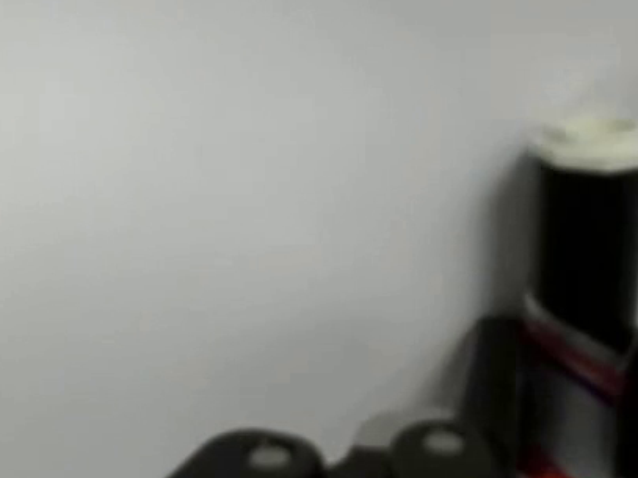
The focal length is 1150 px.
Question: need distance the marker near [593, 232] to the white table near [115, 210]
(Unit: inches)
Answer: It's about 2.8 inches.

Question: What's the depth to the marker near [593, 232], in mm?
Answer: 151 millimetres from the camera.

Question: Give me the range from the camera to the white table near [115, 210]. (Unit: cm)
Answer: Maybe 17.3 centimetres.

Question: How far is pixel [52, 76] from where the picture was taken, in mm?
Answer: About 168 millimetres.

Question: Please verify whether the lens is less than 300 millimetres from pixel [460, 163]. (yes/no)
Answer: Yes.

